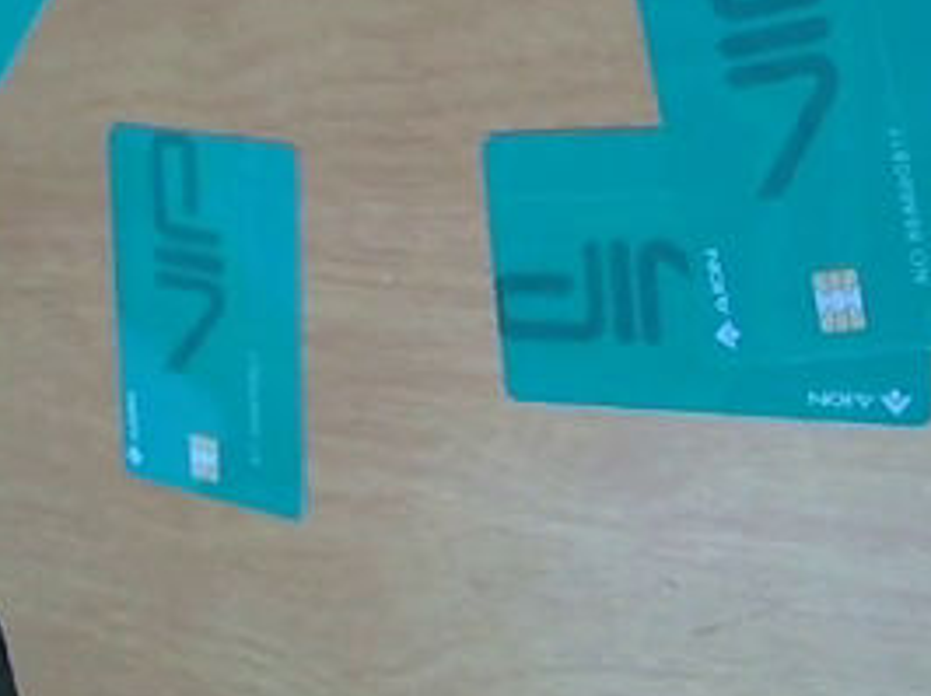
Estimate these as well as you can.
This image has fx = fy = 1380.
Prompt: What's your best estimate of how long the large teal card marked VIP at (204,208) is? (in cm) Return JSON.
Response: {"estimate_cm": 8.4}

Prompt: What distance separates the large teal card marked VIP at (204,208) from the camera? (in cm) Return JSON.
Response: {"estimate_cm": 30.3}

